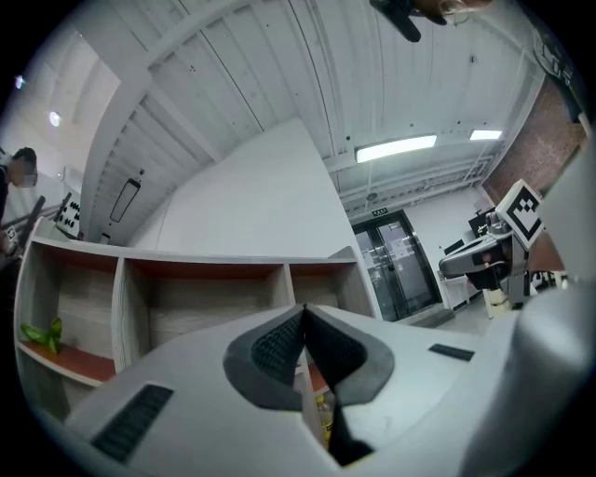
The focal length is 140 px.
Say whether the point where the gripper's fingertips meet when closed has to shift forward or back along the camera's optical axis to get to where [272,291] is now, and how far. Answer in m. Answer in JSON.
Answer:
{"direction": "forward", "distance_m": 0.225}

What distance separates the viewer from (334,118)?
51.62 inches

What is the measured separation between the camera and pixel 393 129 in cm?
144.7

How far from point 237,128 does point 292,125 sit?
0.606 m

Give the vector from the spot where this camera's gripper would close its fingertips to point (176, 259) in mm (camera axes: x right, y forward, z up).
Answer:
(-210, 73, 18)

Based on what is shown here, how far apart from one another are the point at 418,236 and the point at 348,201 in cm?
200.7

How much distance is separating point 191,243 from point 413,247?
3983 millimetres

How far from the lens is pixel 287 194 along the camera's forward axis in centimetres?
82.0

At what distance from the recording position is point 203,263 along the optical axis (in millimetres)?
206

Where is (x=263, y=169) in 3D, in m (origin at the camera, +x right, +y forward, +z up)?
(-0.294, 1.002, 0.531)

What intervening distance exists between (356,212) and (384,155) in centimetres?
177.9

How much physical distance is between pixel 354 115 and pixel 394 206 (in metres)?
2.203

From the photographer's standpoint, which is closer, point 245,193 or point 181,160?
point 245,193

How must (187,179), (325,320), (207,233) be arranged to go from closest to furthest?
(325,320) < (207,233) < (187,179)

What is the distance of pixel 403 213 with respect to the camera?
3094 millimetres

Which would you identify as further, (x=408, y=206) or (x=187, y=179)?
(x=408, y=206)

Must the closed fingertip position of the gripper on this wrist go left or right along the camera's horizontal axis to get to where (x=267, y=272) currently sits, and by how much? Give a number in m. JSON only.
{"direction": "left", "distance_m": 0.088}

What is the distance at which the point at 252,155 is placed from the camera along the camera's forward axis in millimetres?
1147

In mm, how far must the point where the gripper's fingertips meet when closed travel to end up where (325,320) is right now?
24

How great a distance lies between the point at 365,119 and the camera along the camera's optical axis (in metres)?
1.332

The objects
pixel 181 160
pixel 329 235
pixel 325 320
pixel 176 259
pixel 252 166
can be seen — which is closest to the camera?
pixel 325 320

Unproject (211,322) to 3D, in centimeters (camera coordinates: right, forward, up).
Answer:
(-20.4, 26.2, -19.5)

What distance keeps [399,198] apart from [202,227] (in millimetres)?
3795

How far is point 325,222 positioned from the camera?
0.676 metres

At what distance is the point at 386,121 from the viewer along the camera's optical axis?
4.435 feet

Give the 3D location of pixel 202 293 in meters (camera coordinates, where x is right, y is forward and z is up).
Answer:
(-0.232, 0.279, -0.132)
